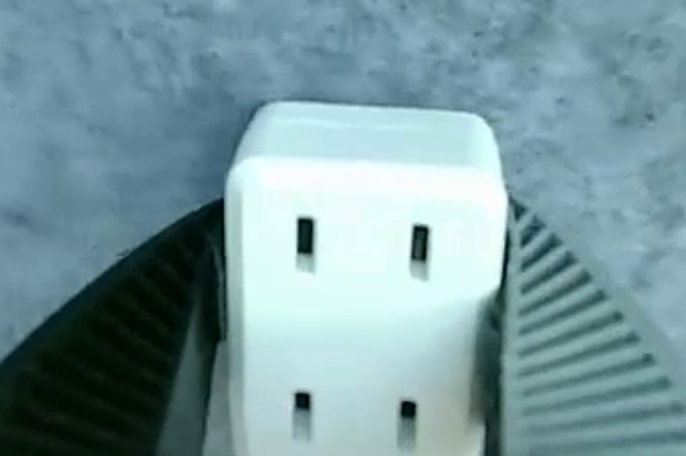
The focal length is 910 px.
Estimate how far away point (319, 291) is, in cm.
10.9
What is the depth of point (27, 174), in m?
0.12
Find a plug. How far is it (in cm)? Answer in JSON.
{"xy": [366, 214], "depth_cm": 10.5}
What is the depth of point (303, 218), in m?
0.11
